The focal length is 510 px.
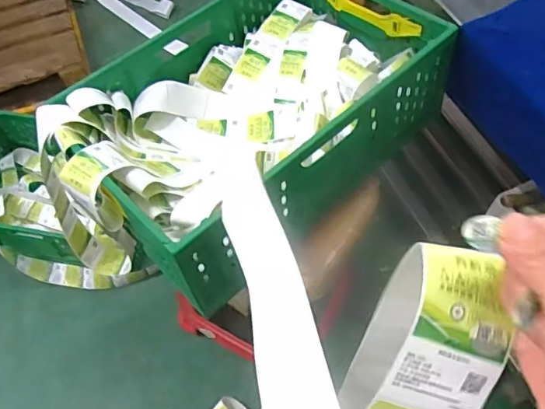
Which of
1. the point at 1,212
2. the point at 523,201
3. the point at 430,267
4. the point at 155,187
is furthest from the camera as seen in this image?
the point at 1,212

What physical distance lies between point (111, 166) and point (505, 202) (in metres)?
0.86

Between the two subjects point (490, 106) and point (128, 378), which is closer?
point (490, 106)

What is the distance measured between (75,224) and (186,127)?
0.986ft

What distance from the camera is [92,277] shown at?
1.64 meters

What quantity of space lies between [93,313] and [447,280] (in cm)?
151.2

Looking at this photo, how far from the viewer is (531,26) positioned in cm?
84.6

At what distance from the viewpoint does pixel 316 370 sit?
45.8 cm

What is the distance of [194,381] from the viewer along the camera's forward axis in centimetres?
152.1

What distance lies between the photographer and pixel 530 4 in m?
0.88

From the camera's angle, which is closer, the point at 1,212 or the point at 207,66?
the point at 207,66

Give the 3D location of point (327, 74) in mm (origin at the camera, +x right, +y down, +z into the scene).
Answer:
(100, -238, 931)

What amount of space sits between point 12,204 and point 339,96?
1443 millimetres

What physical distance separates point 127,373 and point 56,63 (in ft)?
4.31

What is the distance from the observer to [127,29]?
2448 millimetres

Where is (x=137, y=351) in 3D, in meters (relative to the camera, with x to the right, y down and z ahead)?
(-0.410, 0.443, 1.565)

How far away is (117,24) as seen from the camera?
243.9 cm

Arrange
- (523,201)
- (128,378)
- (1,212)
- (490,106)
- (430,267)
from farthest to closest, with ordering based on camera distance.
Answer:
(1,212) → (128,378) → (523,201) → (490,106) → (430,267)

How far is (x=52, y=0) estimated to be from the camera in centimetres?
243.8

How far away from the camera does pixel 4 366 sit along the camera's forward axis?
1.59m

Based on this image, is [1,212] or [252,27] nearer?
[252,27]

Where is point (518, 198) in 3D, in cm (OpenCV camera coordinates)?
(54.6, -1.4, 116.2)

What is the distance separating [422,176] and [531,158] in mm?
671
